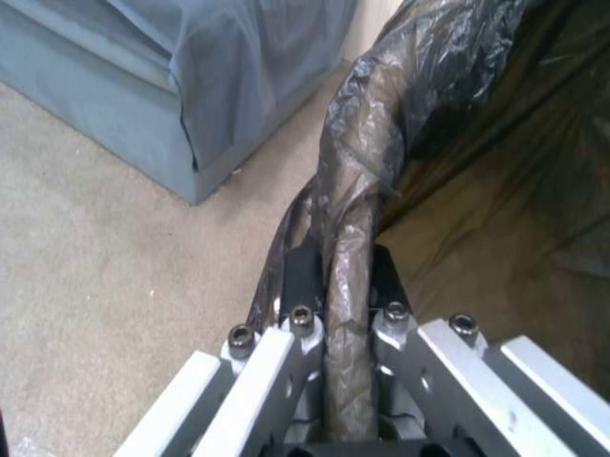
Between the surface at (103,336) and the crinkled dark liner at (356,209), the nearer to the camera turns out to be the crinkled dark liner at (356,209).
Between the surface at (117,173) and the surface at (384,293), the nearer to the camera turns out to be the surface at (384,293).
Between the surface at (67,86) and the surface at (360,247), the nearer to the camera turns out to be the surface at (360,247).
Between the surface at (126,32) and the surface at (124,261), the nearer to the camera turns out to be the surface at (126,32).
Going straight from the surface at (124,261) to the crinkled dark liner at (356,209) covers 509 millimeters.
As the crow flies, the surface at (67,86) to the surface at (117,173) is 151 millimeters.
